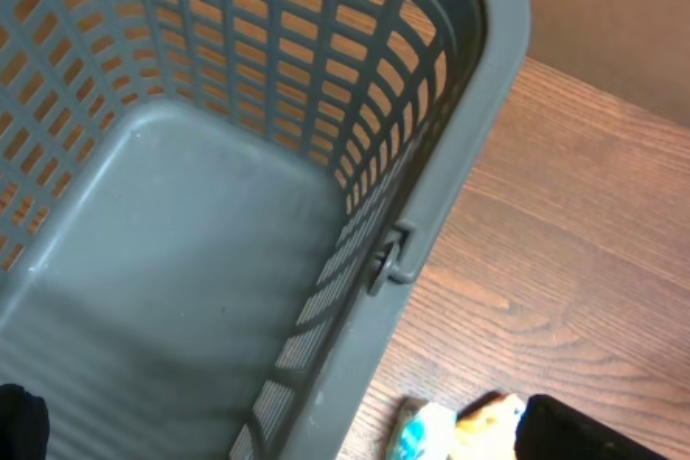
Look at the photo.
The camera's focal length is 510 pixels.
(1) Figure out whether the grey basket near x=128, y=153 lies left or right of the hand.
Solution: left
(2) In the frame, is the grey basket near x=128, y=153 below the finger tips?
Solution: no
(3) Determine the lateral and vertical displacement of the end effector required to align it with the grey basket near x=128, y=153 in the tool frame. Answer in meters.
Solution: 0.136 m to the left; 0.062 m down
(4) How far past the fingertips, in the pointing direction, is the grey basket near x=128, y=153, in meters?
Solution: 0.378 m
